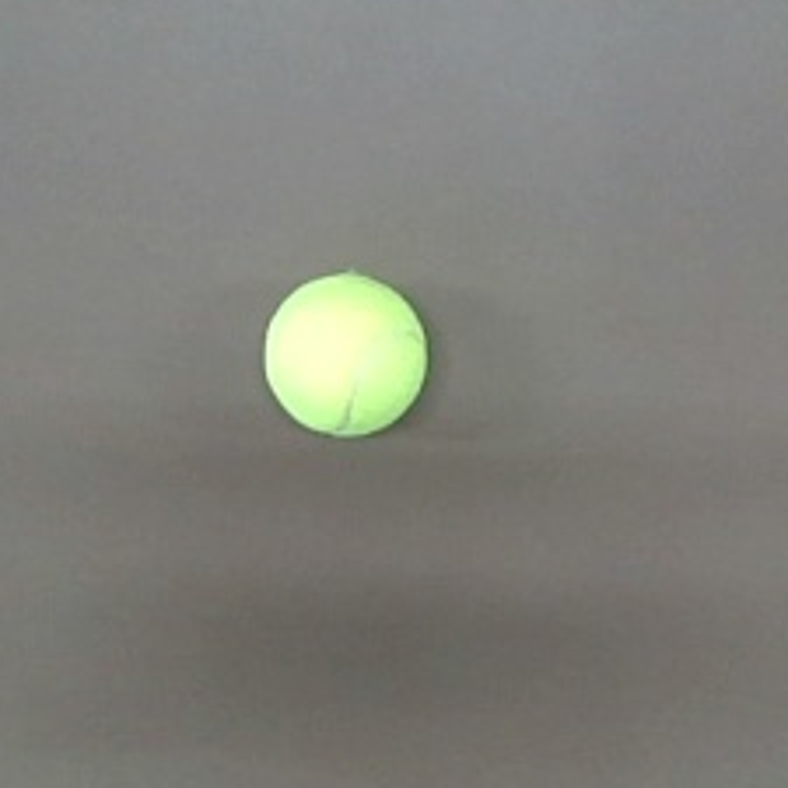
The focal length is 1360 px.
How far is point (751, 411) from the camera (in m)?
0.59
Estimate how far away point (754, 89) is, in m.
0.56
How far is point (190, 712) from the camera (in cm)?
61.7
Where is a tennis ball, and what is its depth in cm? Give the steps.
Pixel: (344, 348)
Edges: (344, 274), (344, 436)
Apparent size = 436 - 274 = 162 px
True size: about 6.4 cm
Depth = focal length * true size / apparent size = 1360 * 6.4 / 162 = 53.7 cm
